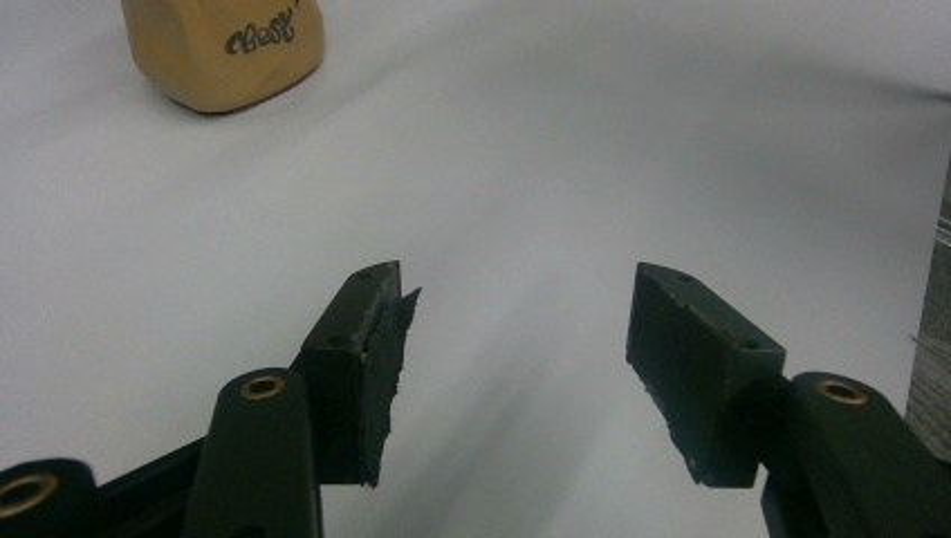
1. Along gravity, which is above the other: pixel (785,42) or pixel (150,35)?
pixel (150,35)
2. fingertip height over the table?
6.0 cm
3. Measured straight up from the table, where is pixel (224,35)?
3.8 cm
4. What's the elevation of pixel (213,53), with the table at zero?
3.2 cm
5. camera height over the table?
15.5 cm
